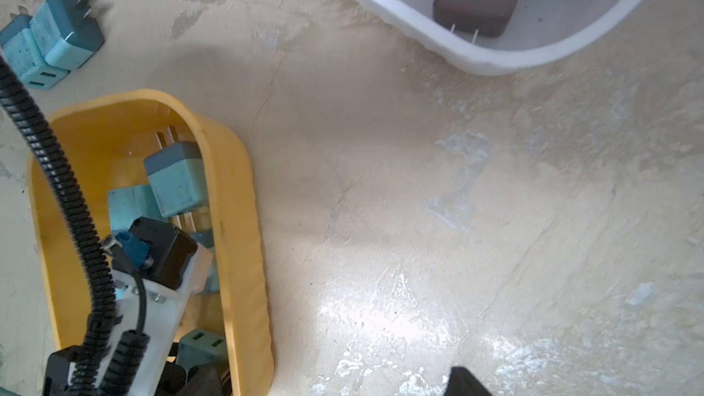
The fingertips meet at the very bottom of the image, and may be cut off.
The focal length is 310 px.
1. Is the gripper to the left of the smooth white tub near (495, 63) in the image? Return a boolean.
True
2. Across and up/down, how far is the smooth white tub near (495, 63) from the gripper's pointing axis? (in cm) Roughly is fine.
7 cm right; 8 cm up.
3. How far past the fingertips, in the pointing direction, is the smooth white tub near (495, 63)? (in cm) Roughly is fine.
8 cm forward.
